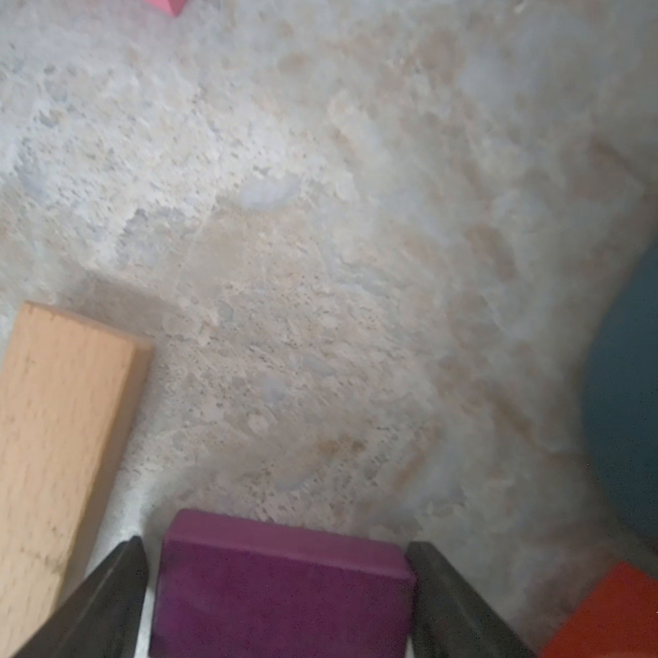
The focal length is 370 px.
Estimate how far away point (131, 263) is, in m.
0.099
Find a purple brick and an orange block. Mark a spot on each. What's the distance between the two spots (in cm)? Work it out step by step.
Purple brick: at (264, 590), depth ≈ 8.2 cm
Orange block: at (637, 620), depth ≈ 8.5 cm
Gap across the image ≈ 8.6 cm
Depth gap = 8.5 − 8.2 = 0.3 cm
Straight-line distance = √(gap across the image² + depth gap²) = √(8.6² + 0.3²) = 8.6 cm
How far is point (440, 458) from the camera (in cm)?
9.7
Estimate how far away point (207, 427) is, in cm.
9.9
